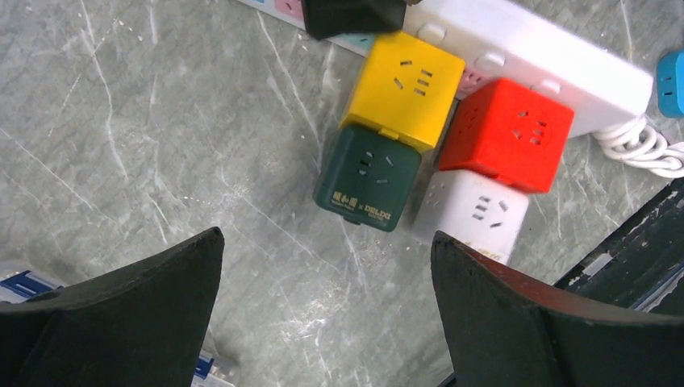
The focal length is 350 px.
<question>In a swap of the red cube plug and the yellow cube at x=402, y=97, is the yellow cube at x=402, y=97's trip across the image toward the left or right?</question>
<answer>right</answer>
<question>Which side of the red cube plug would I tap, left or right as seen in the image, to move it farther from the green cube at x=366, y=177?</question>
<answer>left</answer>
